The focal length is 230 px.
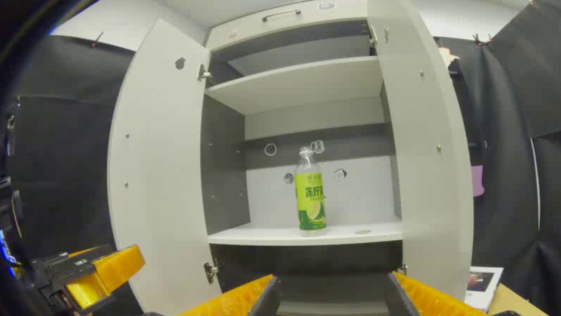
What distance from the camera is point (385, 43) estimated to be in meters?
0.348

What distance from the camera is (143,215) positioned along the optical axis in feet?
1.206

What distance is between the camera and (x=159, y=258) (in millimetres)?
371

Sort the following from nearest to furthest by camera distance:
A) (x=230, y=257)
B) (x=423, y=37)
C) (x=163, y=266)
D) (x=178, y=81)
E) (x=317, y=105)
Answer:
(x=423, y=37), (x=163, y=266), (x=178, y=81), (x=230, y=257), (x=317, y=105)

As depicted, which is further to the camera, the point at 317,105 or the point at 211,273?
the point at 317,105

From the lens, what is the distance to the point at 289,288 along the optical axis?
2.131ft

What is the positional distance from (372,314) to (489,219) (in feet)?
2.409

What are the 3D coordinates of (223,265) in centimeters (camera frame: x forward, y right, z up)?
(55.8, -17.4, -32.8)

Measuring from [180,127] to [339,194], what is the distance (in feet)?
1.678

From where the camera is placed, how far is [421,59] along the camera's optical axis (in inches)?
7.34

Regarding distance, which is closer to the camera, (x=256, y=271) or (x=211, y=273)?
(x=211, y=273)

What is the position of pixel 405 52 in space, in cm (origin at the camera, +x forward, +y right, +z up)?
(23.7, 15.2, 16.7)

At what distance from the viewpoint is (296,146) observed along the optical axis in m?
0.751

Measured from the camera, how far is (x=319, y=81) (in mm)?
584

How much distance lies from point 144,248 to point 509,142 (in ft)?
4.373

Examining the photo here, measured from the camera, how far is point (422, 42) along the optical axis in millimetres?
171

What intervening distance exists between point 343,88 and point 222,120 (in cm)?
37.4

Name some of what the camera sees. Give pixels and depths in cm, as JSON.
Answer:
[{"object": "shelf", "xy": [294, 237], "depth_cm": 46.4}, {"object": "bottle", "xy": [310, 191], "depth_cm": 51.4}, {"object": "small printed card", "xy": [482, 285], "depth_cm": 30.0}]
